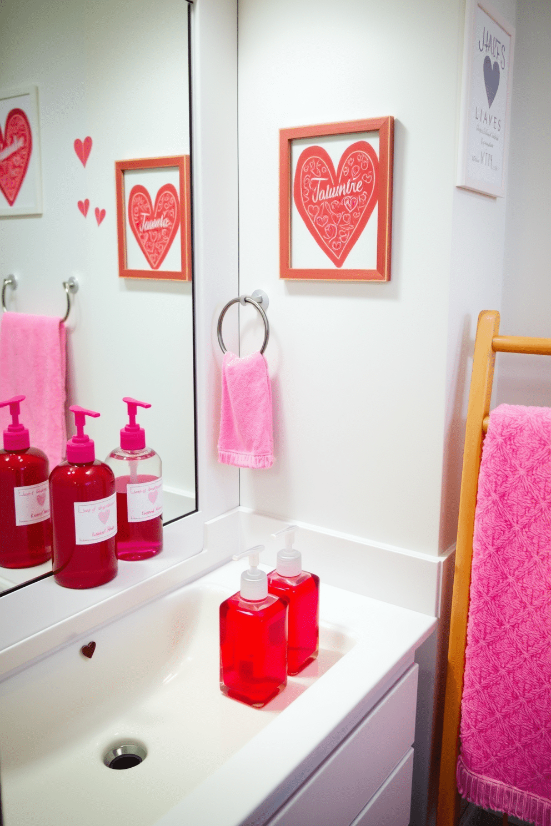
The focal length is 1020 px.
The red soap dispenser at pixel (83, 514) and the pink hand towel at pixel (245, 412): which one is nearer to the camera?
The red soap dispenser
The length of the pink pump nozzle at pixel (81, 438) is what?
Roughly 6.4 centimetres
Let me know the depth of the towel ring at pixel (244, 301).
Roughly 137.4 centimetres
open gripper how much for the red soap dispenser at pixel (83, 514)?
Roughly 7.4 centimetres
